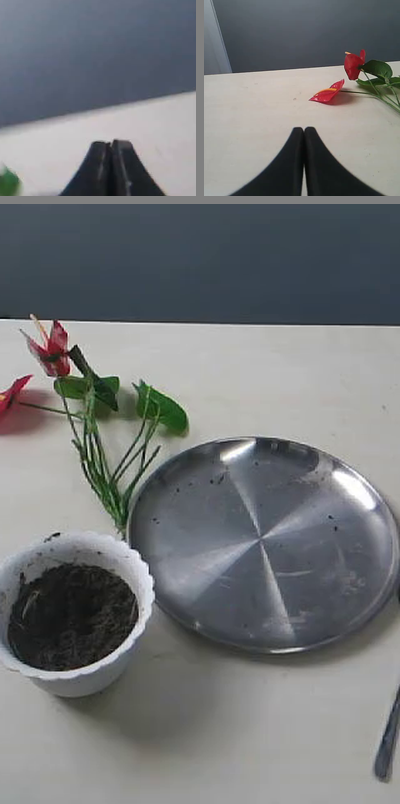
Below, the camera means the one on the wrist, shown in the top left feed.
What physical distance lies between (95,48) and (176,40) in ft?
0.749

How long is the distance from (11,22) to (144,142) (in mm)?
610

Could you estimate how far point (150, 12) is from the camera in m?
0.899

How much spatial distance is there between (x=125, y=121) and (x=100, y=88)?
37.5 centimetres

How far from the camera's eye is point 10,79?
1.095m

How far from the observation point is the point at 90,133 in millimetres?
671

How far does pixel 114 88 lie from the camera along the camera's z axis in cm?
102.4

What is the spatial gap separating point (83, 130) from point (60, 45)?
383 millimetres

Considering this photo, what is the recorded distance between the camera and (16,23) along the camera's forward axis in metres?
1.006

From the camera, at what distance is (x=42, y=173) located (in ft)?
1.977

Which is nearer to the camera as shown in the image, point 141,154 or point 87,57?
point 141,154

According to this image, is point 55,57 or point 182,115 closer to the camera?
point 182,115

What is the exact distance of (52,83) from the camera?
1065mm

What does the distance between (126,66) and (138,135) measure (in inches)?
15.94

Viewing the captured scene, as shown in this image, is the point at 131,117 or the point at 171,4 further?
the point at 171,4

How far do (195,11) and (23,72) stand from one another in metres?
0.537

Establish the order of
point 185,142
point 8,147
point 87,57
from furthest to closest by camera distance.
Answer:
point 87,57
point 8,147
point 185,142

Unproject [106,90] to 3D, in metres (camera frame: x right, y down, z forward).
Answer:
(0.024, -0.024, 1.033)

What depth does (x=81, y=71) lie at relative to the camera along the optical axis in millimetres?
1026

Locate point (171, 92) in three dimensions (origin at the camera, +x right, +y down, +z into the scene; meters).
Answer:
(0.211, -0.017, 0.987)

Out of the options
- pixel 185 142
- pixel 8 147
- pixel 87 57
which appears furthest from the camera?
pixel 87 57

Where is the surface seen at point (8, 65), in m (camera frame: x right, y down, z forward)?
(-0.275, -0.101, 1.074)

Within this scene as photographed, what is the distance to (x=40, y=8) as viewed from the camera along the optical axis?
38.06 inches
